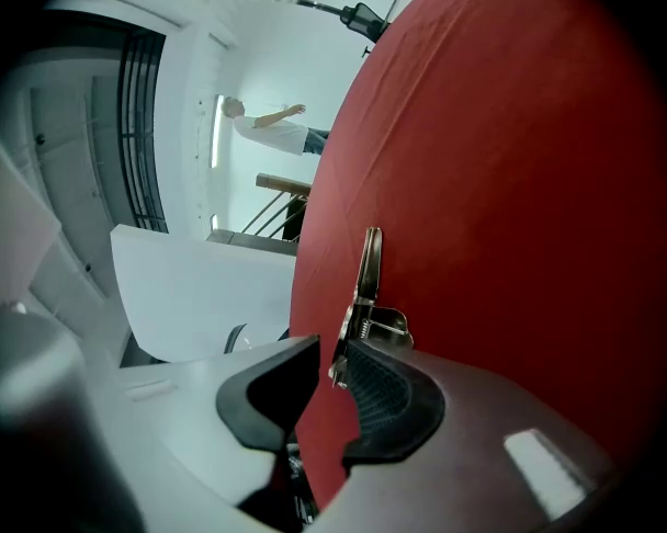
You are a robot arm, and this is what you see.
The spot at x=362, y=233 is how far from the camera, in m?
0.178 m
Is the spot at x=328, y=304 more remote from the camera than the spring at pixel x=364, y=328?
yes
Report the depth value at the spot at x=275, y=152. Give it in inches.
102.4 in
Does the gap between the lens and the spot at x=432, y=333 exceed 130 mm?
no
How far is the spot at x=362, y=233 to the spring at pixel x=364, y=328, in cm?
10.4 cm
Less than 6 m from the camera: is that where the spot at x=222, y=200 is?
yes
